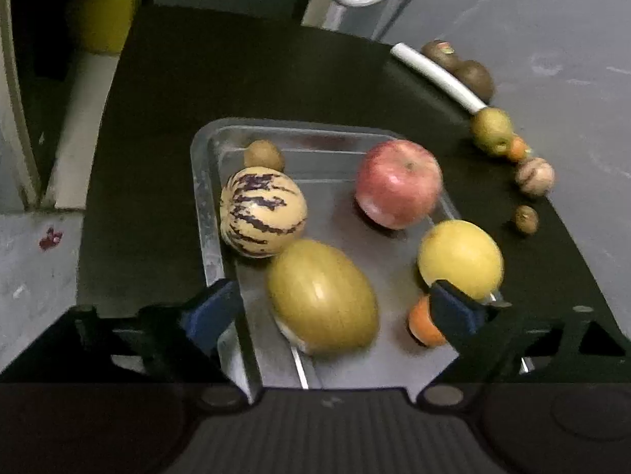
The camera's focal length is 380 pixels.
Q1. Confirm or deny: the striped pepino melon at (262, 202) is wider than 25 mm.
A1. Yes.

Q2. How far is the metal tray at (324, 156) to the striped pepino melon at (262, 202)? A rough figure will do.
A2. About 124 mm.

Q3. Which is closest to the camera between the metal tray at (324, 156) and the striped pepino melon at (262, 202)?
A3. The striped pepino melon.

